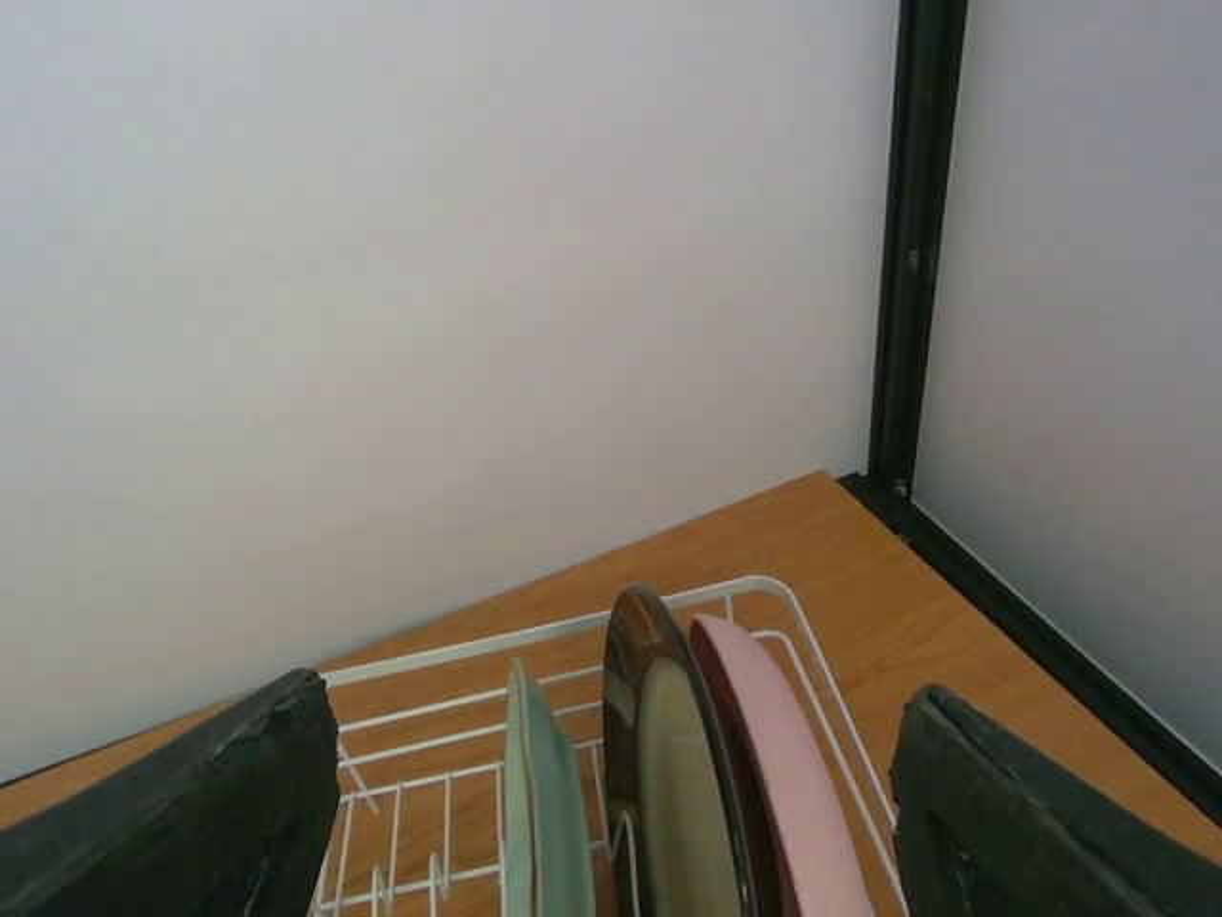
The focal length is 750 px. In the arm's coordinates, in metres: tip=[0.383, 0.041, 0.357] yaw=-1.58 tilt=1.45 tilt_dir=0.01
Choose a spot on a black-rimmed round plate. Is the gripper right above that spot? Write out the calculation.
Black-rimmed round plate: pixel (663, 744)
Where the gripper would land: below the image
Error right in the image ≈ -0.017 m
Error up in the image ≈ 0.158 m
Image right, in the arm's axes = (cos(yaw), sin(yaw)) = (cos(-1.58), sin(-1.58)) = (-0.009, -1.000)
Image up, in the arm's axes = (-sin(yaw), cos(yaw)) = (1.000, -0.009)
Move = error right × image right + error up × image up = -0.017 × (-0.009, -1.000) + 0.158 × (1.000, -0.009) = (0.158, 0.016) m
New position = tip + move = (0.383, 0.041) + (0.158, 0.016) = (0.541, 0.057) m
Length of the move = √(0.158² + 0.016²) = 0.159 m
Lined up (within 0.02 m)? 0.159 ≥ 0.02, so no
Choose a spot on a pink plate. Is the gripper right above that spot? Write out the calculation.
Pink plate: pixel (778, 765)
Where the gripper would land: below the image
Error right in the image ≈ 0.028 m
Error up in the image ≈ 0.082 m
Image right, in the arm's axes = (cos(yaw), sin(yaw)) = (cos(-1.58), sin(-1.58)) = (-0.009, -1.000)
Image up, in the arm's axes = (-sin(yaw), cos(yaw)) = (1.000, -0.009)
Move = error right × image right + error up × image up = 0.028 × (-0.009, -1.000) + 0.082 × (1.000, -0.009) = (0.082, -0.029) m
New position = tip + move = (0.383, 0.041) + (0.082, -0.029) = (0.465, 0.012) m
Length of the move = √(0.082² + (-0.029)²) = 0.087 m
Lined up (within 0.02 m)? 0.087 ≥ 0.02, so no
